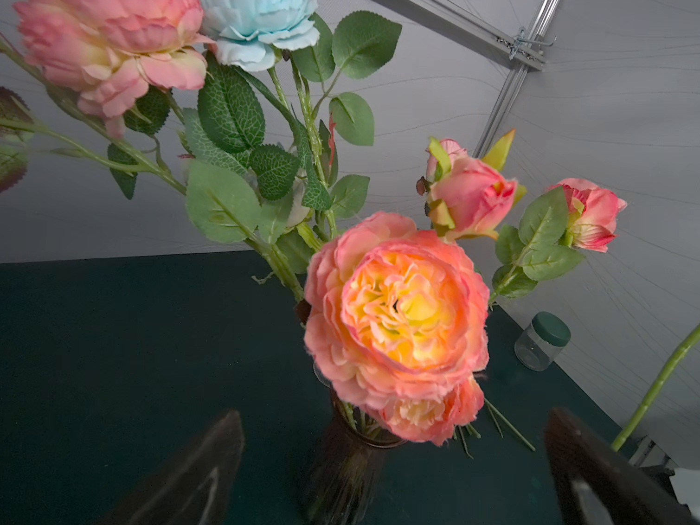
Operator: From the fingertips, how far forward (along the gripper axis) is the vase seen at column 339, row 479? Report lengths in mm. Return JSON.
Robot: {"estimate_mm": 134}
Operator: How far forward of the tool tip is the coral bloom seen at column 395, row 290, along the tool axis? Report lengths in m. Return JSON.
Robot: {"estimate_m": 0.046}
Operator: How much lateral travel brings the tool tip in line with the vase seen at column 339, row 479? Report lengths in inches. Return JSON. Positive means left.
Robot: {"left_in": 2.2}
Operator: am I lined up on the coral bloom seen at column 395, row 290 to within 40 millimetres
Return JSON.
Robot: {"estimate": true}
